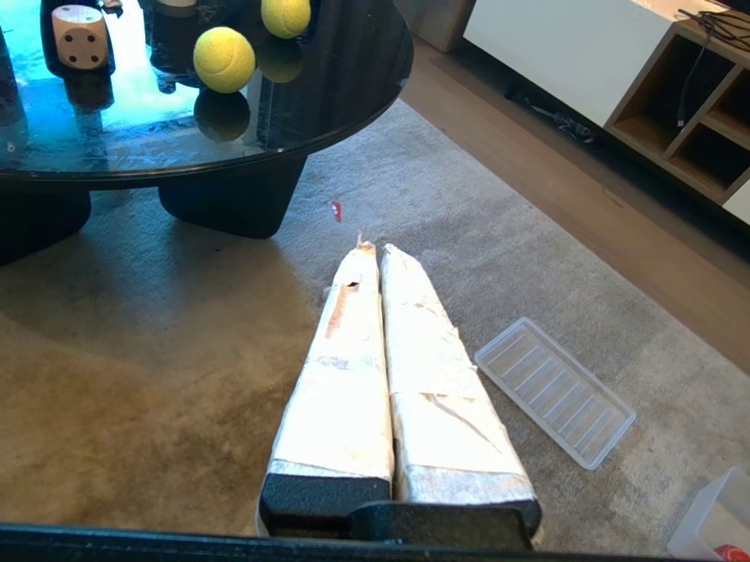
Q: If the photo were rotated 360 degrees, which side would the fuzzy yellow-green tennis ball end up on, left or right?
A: Left
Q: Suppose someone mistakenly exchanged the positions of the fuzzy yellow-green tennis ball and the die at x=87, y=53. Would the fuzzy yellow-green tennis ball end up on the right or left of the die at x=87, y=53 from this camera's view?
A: Left
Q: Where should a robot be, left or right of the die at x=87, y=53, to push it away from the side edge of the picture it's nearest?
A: Left
